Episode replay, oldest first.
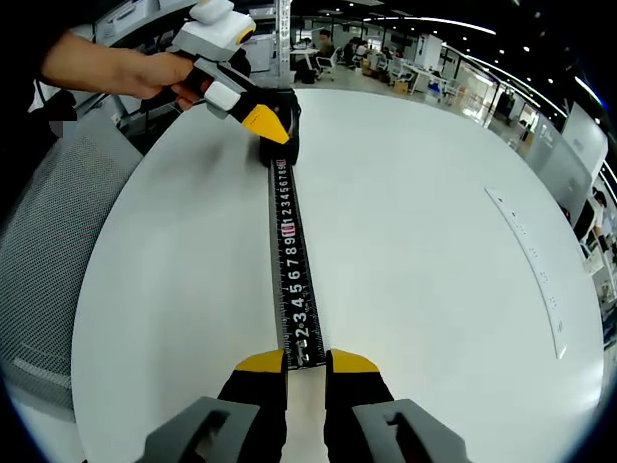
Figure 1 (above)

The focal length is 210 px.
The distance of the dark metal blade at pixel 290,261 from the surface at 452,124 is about 0.626 metres.
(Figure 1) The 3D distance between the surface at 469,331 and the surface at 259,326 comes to 0.174 metres.
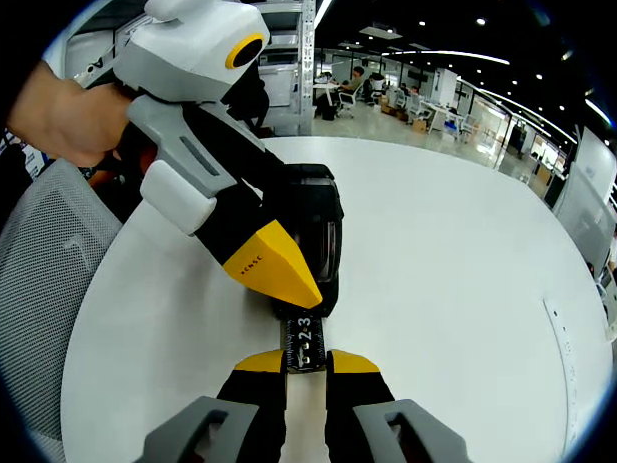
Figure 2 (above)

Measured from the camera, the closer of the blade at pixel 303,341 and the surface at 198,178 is the surface at 198,178.
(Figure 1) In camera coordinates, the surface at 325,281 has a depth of 0.157 metres.
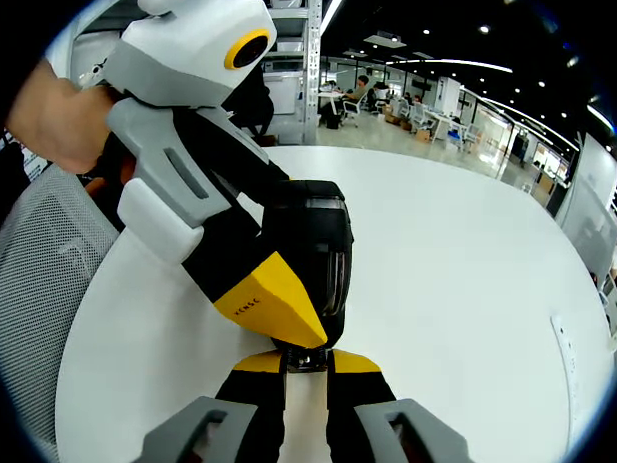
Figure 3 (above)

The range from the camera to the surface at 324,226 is 0.088 metres.
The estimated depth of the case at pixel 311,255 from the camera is 0.087 metres.
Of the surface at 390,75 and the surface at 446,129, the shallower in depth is the surface at 446,129.
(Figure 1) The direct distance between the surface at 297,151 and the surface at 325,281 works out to 0.152 metres.
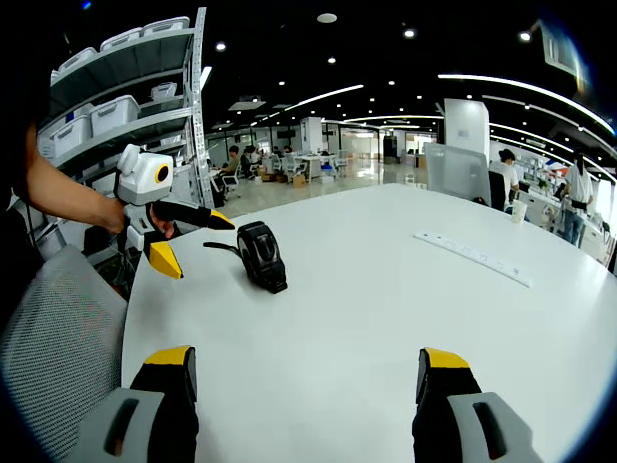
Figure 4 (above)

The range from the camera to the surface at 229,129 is 5.200 metres.
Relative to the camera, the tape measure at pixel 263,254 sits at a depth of 0.288 metres.
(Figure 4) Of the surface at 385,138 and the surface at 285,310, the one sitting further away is the surface at 385,138.
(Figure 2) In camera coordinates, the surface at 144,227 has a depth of 0.222 metres.
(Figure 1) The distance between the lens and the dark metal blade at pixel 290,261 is 0.151 metres.
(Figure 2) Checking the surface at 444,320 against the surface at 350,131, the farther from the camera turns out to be the surface at 350,131.
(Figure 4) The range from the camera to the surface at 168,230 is 0.268 metres.
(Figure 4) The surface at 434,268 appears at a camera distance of 0.308 metres.
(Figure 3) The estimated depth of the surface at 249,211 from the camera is 0.259 metres.
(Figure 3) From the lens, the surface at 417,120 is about 3.724 metres away.
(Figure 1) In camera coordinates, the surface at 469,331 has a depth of 0.127 metres.
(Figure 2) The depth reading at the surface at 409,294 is 0.163 metres.
